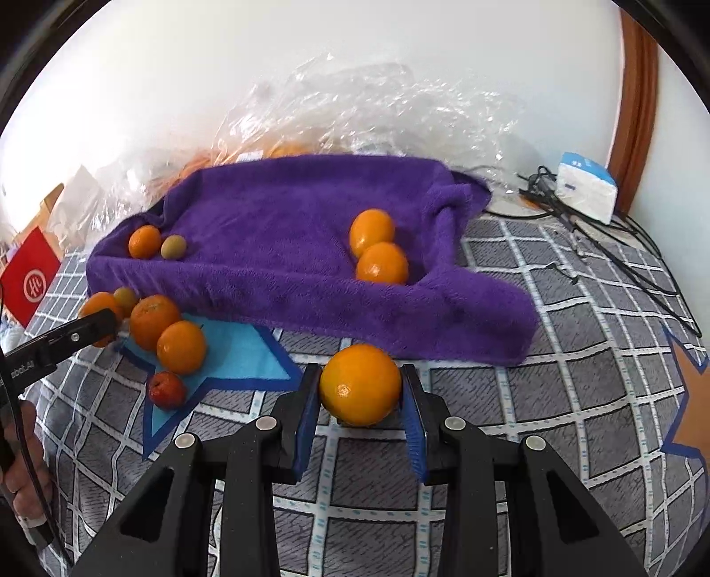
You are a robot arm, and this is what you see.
Prompt: Width of the orange at pixel (360, 381) please. Round it. Answer in a sentence.
Response: That'd be about 0.03 m.

Prompt: For the purple towel and the small red fruit, whose distance to the camera is larger? Answer in a sentence.
Response: The purple towel sits farther back.

